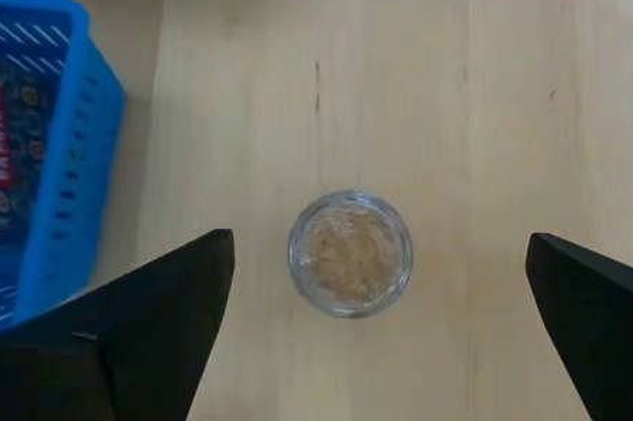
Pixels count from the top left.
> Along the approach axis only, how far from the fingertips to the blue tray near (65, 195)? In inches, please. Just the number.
1.9
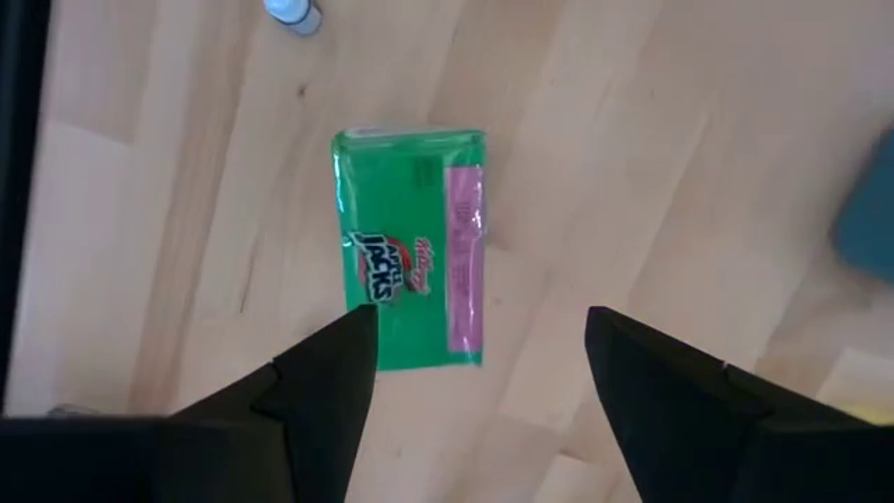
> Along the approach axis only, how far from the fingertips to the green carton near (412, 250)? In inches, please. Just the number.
0.9
